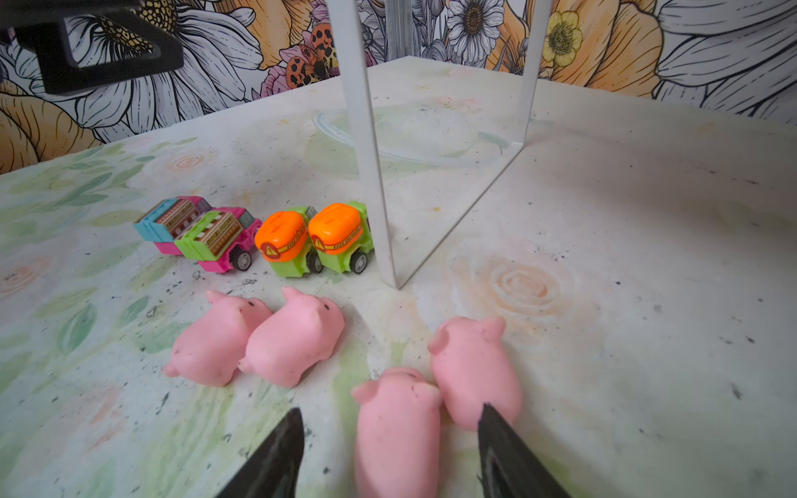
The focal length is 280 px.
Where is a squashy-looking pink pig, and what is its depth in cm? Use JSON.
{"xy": [471, 367], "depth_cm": 10.6}
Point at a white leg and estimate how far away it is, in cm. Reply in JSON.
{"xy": [347, 32], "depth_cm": 9.0}
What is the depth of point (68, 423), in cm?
13.3
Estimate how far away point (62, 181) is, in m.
0.334
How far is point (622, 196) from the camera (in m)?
0.204
